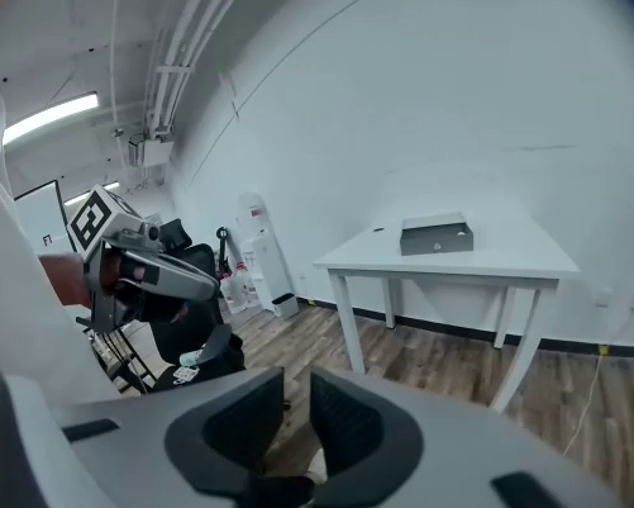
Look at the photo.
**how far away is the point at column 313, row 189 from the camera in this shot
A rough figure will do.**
About 4 feet

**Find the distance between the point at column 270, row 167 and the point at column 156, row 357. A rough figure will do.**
About 7 feet

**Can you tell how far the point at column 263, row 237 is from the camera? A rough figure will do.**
About 5 feet

